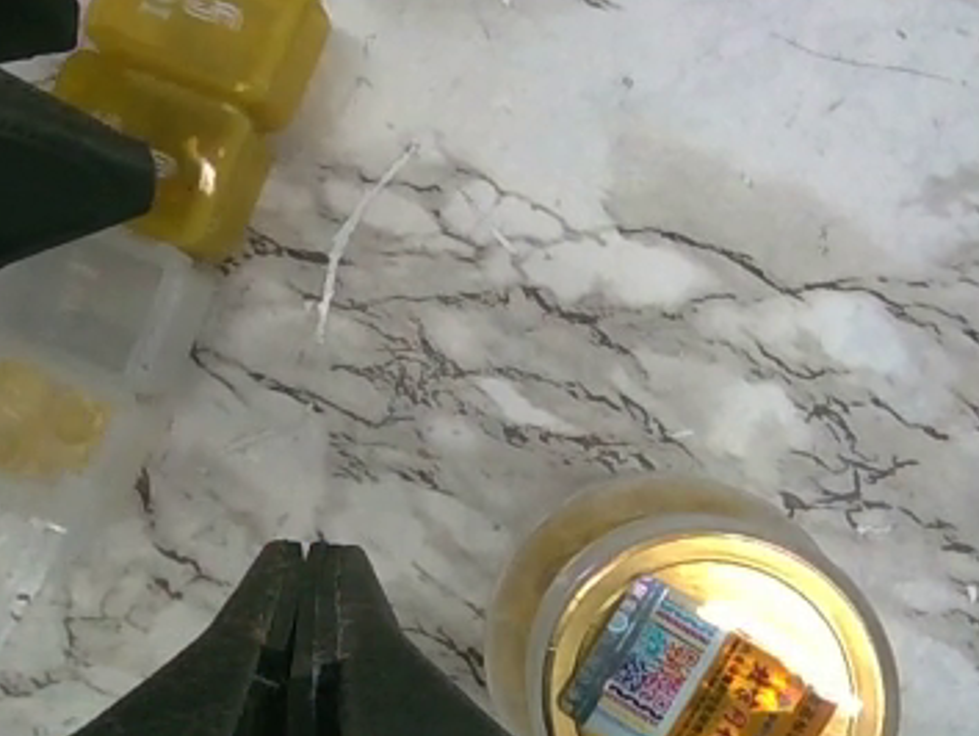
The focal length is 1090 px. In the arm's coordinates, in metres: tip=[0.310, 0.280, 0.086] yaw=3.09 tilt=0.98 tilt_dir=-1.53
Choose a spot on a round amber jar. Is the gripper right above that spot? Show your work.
Round amber jar: at (695, 643)
Spot straight below the gripper: (366, 552)
Gap right in the picture ≈ 0.047 m
Gap up in the picture ≈ -0.009 m
Picture right, in the arm's axes = (cos(yaw), sin(yaw)) = (cos(3.09), sin(3.09)) = (-0.999, 0.052)
Picture up, in the arm's axes = (-sin(yaw), cos(yaw)) = (-0.052, -0.999)
Move = gap right × picture right + gap up × picture up = 0.047 × (-0.999, 0.052) + (-0.009) × (-0.052, -0.999) = (-0.046, 0.011) m
New position = tip + move = (0.310, 0.280) + (-0.046, 0.011) = (0.264, 0.291) m
Distance to move = √((-0.046)² + 0.011²) = 0.047 m
Lined up (within 0.02 m)? 0.047 ≥ 0.02, so no
